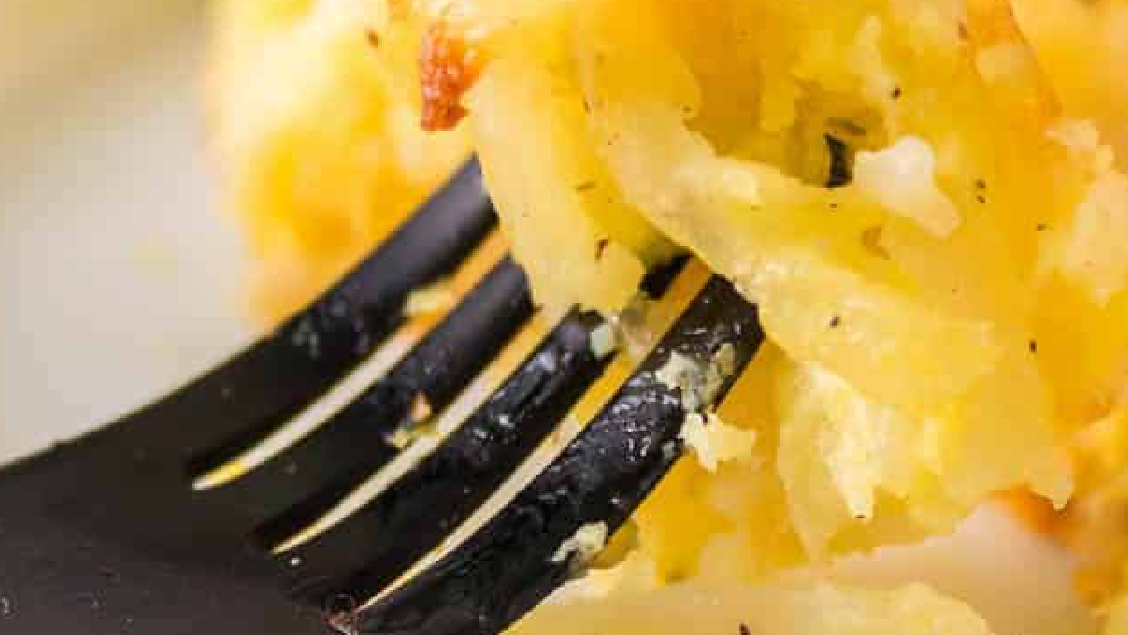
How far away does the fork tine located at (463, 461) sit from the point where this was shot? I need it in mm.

340 mm

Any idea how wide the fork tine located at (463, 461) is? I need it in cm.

0.4 cm

